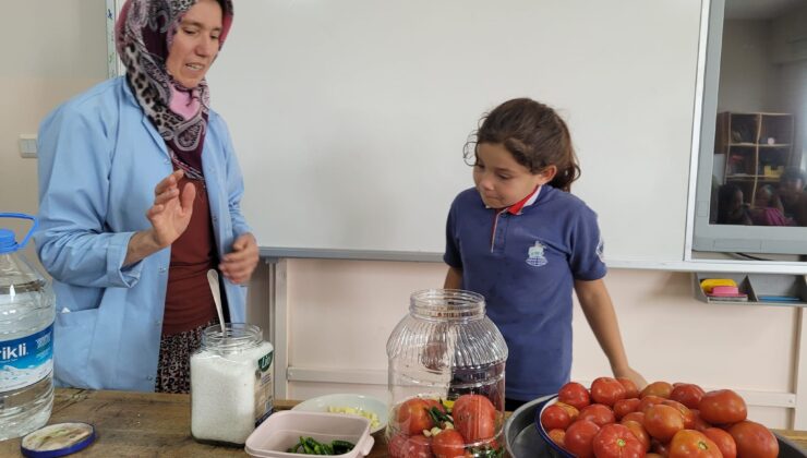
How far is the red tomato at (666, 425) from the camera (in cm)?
75.4
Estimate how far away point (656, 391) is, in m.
0.90
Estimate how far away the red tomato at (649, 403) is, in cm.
84.0
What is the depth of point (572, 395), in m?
0.90
